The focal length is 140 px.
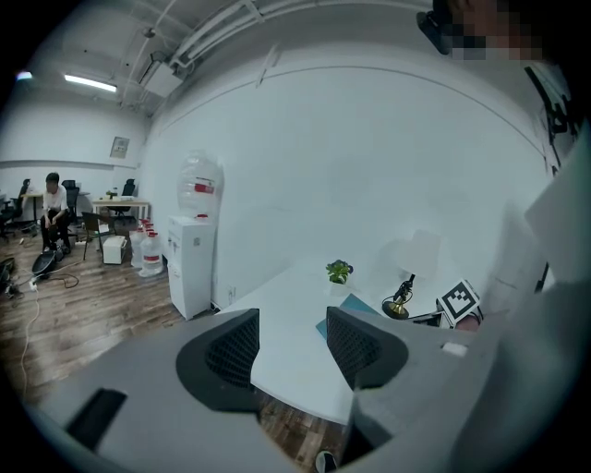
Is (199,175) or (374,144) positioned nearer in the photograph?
(374,144)

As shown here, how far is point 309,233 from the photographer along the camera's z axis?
76.2 centimetres

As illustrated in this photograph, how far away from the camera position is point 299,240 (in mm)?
788

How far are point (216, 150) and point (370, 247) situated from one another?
1.40m

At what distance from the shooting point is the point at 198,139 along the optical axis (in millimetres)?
1152

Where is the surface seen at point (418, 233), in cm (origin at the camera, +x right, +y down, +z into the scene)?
(51.9, -1.4, 46.8)

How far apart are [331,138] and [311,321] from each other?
34.24 inches

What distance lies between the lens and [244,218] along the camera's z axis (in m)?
0.94

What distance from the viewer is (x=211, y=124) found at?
1054 mm

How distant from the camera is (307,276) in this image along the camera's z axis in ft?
2.35

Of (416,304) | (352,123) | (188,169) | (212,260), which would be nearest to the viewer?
(416,304)

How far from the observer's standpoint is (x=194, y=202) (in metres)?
0.87

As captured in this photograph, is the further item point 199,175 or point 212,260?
point 212,260

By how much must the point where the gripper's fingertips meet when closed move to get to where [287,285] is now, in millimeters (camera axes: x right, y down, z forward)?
(-36, 160, 485)

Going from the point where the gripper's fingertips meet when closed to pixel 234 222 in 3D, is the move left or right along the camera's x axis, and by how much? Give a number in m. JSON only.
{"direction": "left", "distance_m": 0.448}

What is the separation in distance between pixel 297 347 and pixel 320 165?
79.2 cm

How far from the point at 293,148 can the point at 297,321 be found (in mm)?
871

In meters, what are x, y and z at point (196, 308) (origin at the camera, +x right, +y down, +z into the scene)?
(-0.883, 0.646, 1.029)

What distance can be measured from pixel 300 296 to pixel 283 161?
750 mm

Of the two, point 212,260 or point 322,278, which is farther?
point 212,260

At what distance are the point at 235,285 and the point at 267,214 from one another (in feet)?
2.03

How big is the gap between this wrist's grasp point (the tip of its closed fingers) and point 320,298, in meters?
0.49

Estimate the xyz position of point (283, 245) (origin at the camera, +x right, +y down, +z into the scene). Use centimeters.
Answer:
(-6.6, 5.2, 83.2)

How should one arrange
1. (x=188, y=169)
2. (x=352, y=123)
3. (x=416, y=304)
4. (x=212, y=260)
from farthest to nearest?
(x=212, y=260) → (x=188, y=169) → (x=352, y=123) → (x=416, y=304)

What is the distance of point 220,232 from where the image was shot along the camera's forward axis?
1049 millimetres

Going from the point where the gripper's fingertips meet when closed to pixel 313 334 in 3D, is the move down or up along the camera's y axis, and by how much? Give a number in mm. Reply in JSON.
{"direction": "down", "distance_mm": 229}

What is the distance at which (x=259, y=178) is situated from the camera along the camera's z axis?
86.5 cm
